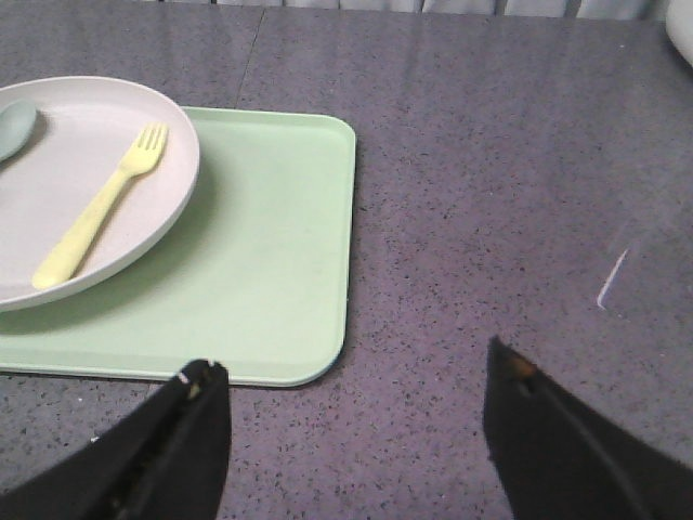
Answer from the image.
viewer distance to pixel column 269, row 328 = 33.5 centimetres
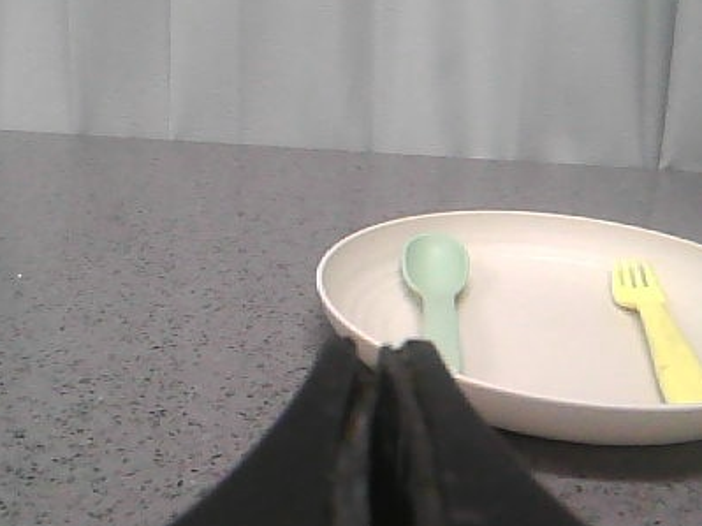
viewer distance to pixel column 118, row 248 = 51.4 centimetres
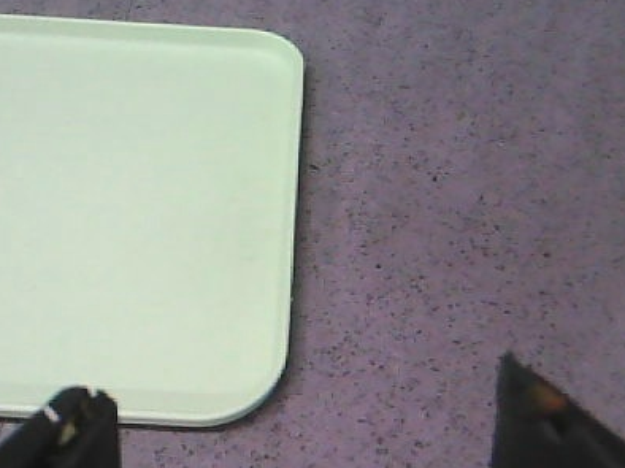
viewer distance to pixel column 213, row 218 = 38.4 centimetres
